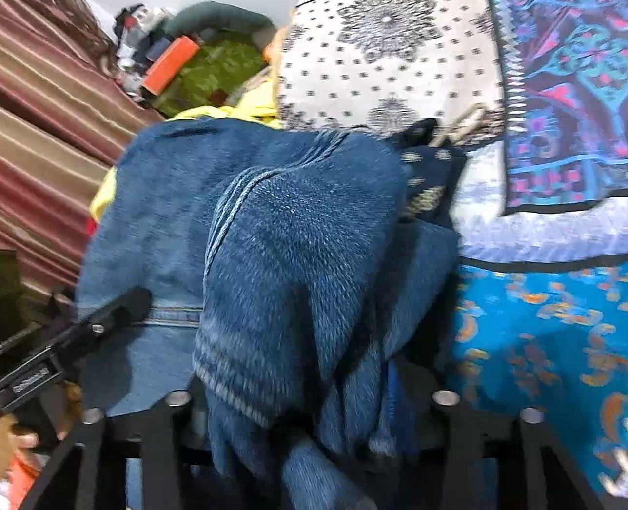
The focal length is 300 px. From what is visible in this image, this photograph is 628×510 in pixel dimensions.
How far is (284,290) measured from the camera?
78mm

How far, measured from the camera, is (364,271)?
8.5 cm

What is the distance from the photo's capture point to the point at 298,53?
25.5 cm

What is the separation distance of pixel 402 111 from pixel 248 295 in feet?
0.711

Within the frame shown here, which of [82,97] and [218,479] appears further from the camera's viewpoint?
[82,97]

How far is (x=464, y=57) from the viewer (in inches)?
7.92

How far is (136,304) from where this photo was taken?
12.4cm

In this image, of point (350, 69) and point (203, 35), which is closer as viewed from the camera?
point (350, 69)

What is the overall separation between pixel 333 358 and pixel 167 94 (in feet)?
4.697

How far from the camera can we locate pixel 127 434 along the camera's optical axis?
5.9cm

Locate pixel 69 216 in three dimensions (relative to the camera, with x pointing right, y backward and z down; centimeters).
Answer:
(-120.9, -112.1, -20.5)

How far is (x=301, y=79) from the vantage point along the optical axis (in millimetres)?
261

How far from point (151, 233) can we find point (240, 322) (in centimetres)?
8.8

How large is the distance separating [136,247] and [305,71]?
23.3 cm

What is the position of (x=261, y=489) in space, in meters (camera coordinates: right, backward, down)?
(-0.015, -0.067, 0.068)

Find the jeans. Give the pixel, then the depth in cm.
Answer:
(281, 257), 8.0 cm

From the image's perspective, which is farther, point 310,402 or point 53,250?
point 53,250

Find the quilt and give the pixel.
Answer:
(564, 286)

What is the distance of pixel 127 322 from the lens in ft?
0.408

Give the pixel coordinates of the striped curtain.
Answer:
(13, 106)
